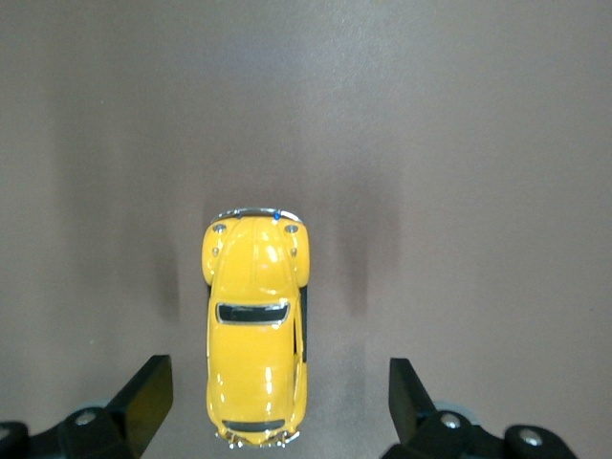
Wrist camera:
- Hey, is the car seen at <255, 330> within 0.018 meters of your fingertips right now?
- No
